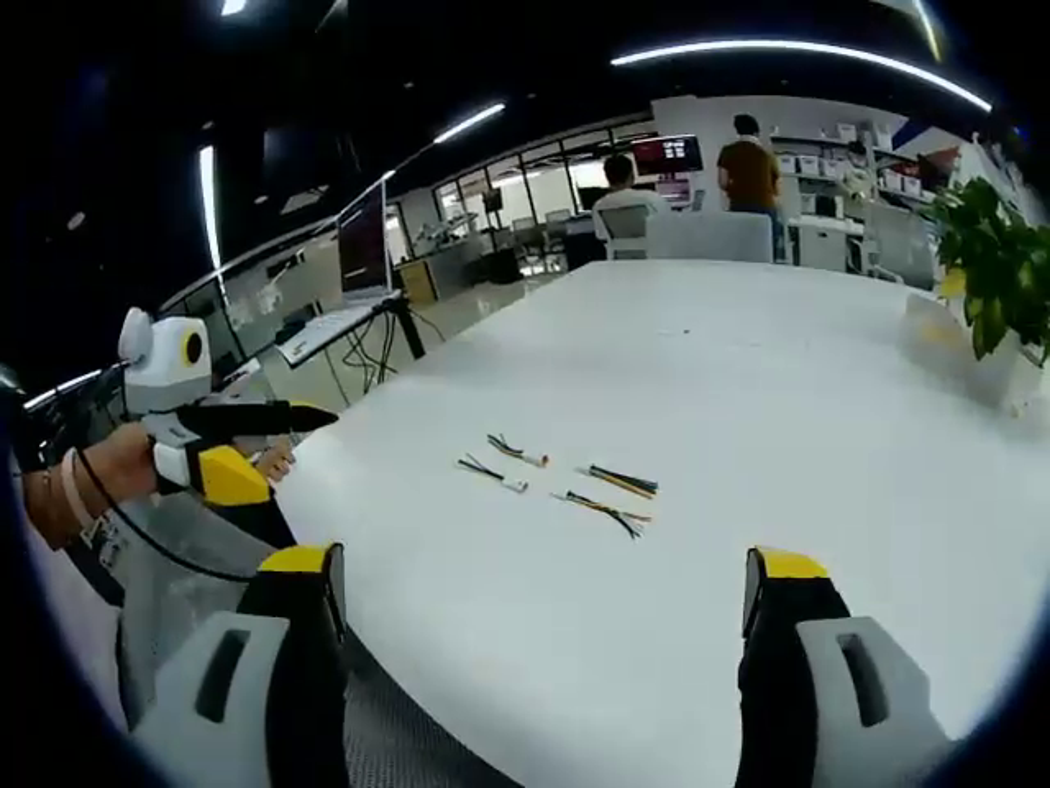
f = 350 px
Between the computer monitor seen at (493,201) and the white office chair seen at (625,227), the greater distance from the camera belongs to the computer monitor.
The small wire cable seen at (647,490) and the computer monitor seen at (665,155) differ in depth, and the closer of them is the small wire cable.
